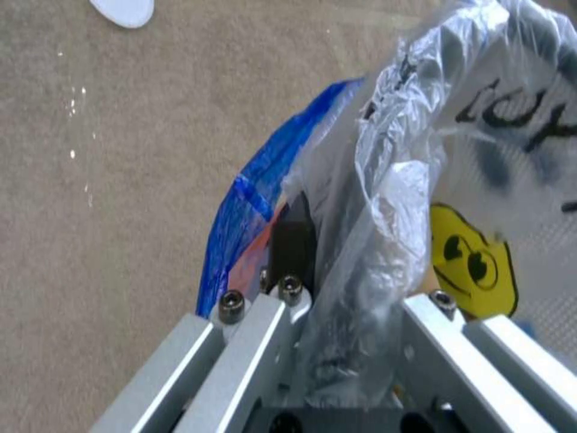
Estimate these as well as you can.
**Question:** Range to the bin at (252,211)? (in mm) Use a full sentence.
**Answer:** The picture puts the bin at (252,211) at a depth of 162 mm.

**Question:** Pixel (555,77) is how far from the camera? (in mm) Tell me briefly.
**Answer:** The distance between the lens and pixel (555,77) is 123 mm.

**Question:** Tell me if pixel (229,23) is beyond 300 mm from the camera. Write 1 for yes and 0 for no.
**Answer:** 1

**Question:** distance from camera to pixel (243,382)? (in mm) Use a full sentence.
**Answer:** Relative to the camera, pixel (243,382) sits at a depth of 67 mm.

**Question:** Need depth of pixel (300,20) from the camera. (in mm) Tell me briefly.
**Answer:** Pixel (300,20) lies at roughly 681 mm from the camera.

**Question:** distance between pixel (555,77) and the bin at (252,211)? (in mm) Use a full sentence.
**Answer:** Pixel (555,77) and the bin at (252,211) sit about 143 mm from each other.

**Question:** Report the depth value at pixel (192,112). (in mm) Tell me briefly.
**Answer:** Pixel (192,112) lies at roughly 495 mm from the camera.

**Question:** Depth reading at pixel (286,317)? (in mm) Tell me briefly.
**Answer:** Pixel (286,317) sits 90 mm from the camera.

